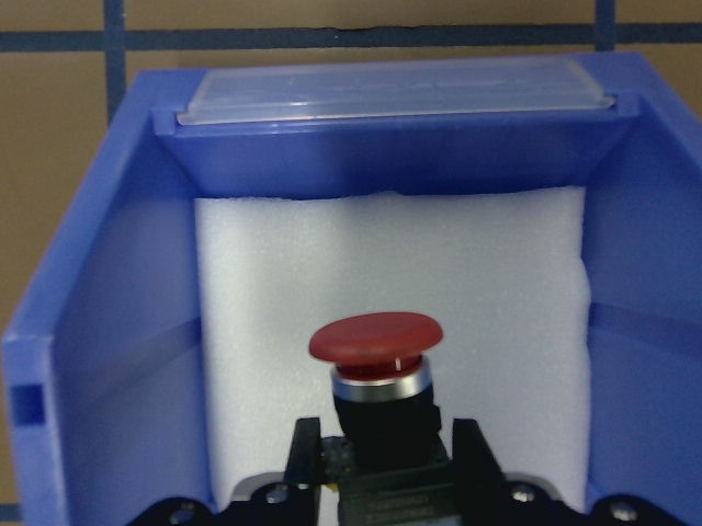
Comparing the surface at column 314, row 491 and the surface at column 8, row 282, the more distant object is the surface at column 8, row 282.
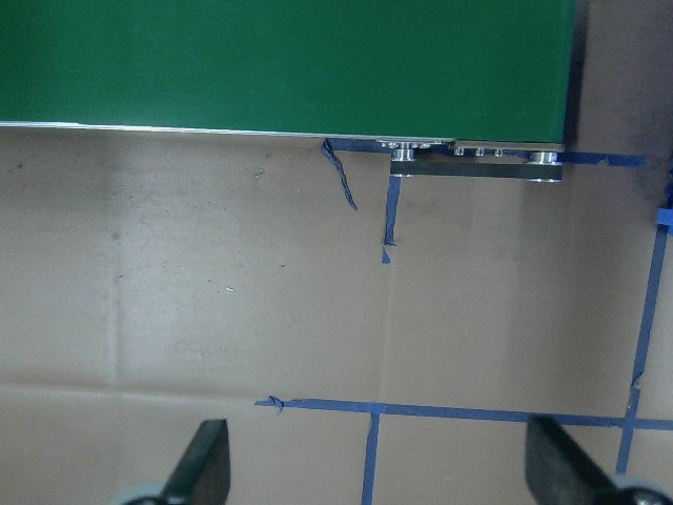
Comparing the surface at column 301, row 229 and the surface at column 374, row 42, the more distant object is the surface at column 301, row 229.
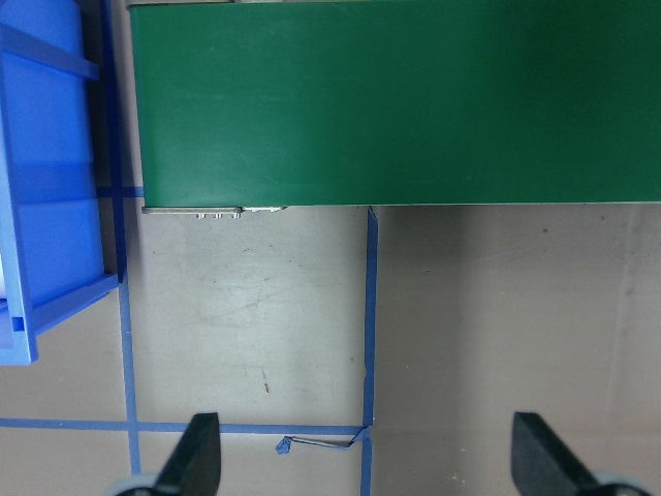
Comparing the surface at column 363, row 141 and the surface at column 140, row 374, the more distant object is the surface at column 140, row 374.
